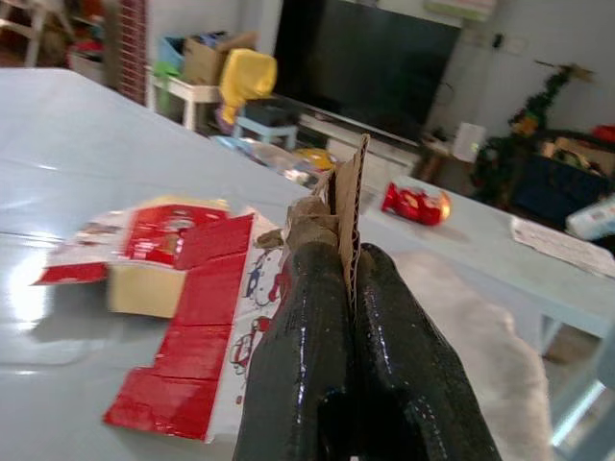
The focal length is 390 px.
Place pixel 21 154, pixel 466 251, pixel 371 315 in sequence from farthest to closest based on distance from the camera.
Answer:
pixel 466 251
pixel 21 154
pixel 371 315

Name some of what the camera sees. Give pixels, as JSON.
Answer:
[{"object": "cardboard scrap", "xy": [348, 206]}]

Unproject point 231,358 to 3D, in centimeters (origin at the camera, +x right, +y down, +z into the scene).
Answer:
(-3.9, 6.2, 19.0)

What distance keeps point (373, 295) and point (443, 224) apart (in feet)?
3.582

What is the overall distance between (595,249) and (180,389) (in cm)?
137.4

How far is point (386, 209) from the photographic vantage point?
108.4cm

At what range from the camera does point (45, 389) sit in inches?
7.42

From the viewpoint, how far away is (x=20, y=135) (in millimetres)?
426

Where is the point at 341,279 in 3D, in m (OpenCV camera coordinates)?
(0.006, 0.009, 0.076)

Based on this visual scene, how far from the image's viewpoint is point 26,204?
1.053 feet

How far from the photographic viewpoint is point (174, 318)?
228 mm

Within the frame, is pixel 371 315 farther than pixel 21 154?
No

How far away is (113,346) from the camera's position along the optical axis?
0.213 meters

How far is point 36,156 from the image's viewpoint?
0.395m

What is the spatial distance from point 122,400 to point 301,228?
0.461ft

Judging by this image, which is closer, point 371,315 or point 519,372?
point 371,315

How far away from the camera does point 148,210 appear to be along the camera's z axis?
299mm
